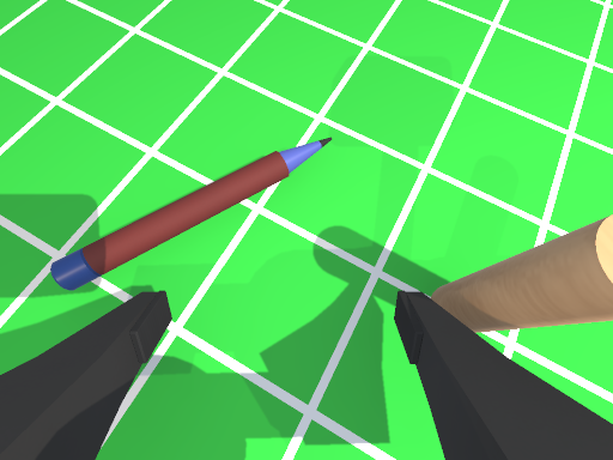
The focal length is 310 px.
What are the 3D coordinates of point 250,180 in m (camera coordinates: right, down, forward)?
(-0.023, -0.021, 0.131)

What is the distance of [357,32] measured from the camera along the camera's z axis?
0.182 m

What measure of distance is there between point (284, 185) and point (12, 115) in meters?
0.137

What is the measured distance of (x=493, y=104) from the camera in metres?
0.168

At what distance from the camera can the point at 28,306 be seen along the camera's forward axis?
0.396 feet

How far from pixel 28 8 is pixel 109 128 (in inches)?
4.02

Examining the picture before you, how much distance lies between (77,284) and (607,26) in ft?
1.048

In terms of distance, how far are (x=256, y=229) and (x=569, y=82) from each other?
7.60 inches

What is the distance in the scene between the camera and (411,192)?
0.480 ft

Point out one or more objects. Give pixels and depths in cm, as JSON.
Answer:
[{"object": "cylinder", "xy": [539, 285], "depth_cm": 7.1}, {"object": "marker", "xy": [177, 217], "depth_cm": 12.4}]

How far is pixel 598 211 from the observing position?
0.147m

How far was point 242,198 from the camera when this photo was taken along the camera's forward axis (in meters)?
0.133

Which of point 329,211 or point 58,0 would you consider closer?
point 329,211

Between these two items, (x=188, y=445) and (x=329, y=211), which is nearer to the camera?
(x=188, y=445)

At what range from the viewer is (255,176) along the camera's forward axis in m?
0.132

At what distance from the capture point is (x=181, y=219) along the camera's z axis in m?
0.124

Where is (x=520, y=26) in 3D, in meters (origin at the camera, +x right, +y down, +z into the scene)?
(0.130, -0.124, 0.191)

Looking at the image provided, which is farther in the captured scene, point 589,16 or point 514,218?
point 589,16
